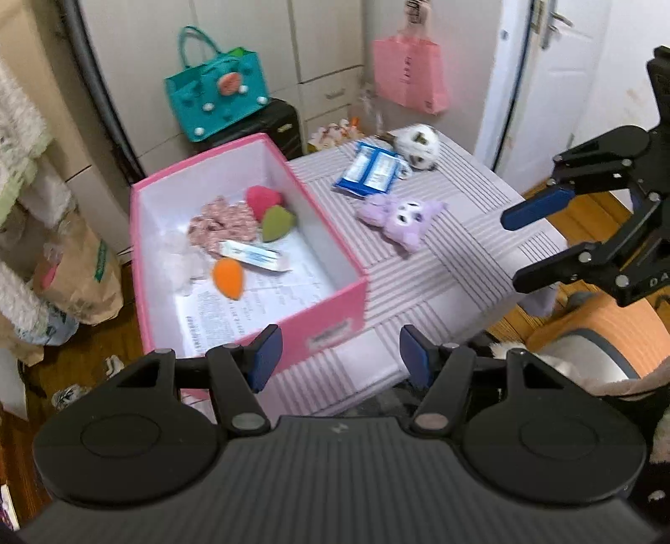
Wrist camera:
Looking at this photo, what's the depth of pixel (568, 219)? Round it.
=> Around 128 centimeters.
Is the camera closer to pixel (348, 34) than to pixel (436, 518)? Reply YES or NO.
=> NO
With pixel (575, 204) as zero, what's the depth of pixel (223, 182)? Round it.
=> I'd say -92 centimeters.
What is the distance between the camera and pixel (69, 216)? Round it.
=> Depth: 78 centimeters.
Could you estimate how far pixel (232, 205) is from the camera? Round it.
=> Roughly 46 centimeters from the viewpoint.
